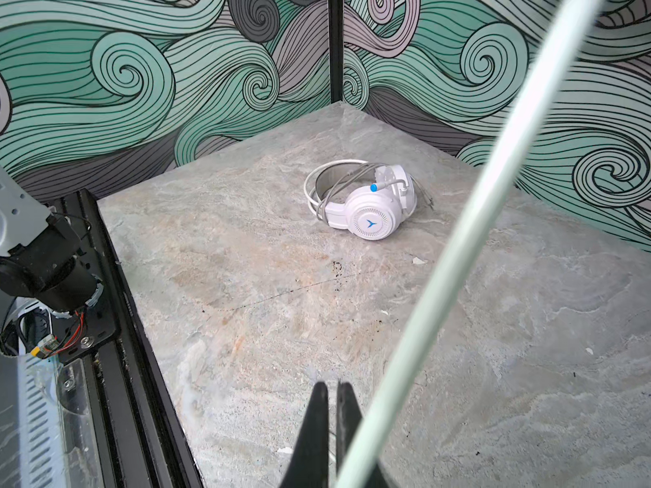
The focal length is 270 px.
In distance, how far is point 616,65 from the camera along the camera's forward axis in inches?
16.14

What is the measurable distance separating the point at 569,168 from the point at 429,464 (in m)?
0.55

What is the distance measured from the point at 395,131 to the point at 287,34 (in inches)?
14.85

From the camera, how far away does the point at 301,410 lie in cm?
33.8

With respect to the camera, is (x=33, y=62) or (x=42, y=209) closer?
(x=42, y=209)

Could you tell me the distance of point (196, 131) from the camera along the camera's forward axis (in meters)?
0.72

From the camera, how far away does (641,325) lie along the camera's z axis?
38.2 cm

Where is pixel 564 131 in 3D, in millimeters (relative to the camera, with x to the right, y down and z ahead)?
(445, -195, 497)

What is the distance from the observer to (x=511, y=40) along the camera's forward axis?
500 mm

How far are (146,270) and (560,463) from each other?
0.62 metres

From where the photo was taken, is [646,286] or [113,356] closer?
[113,356]

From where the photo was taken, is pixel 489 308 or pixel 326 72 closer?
pixel 489 308

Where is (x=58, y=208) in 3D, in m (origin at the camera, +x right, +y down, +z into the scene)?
(-0.566, -0.071, 0.596)

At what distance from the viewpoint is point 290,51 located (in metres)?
0.76

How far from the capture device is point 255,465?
0.31 meters

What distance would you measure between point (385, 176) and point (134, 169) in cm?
60.4

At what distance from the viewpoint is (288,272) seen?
18.40 inches

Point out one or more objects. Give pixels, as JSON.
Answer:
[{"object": "mint cable", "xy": [457, 253]}]
